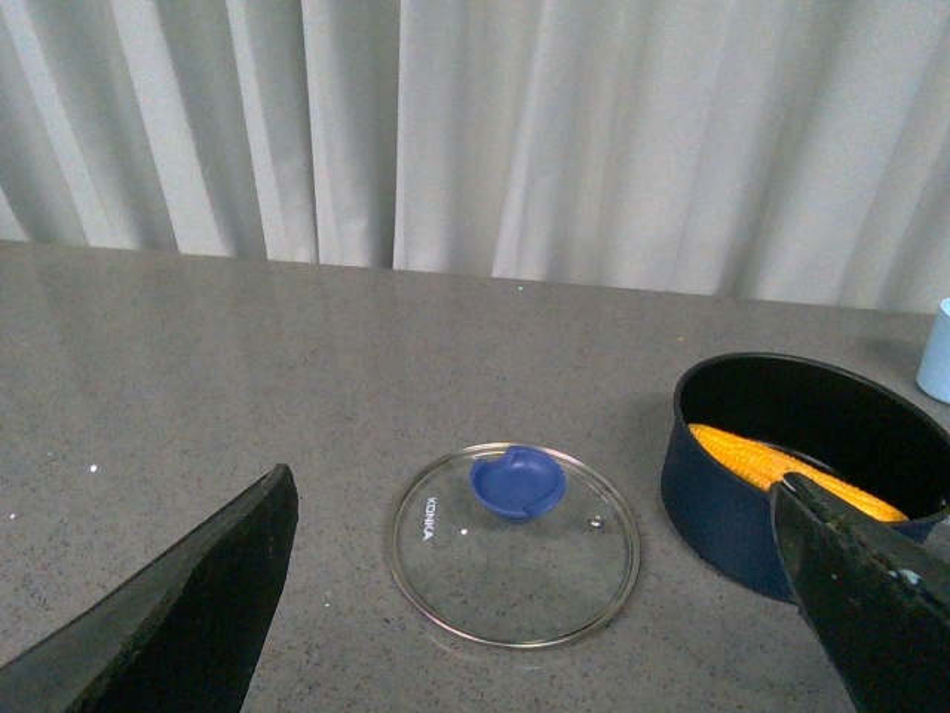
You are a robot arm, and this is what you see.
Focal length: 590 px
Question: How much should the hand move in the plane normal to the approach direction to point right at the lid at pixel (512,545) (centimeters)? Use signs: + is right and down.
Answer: [+1.7, +23.1]

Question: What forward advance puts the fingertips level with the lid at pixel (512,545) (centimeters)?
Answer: 20.3

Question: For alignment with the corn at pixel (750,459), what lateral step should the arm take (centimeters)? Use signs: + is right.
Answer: +17.0

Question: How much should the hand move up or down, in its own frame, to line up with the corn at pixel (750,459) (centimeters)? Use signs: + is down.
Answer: +17.4

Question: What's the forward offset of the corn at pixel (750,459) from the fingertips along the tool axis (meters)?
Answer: 0.222

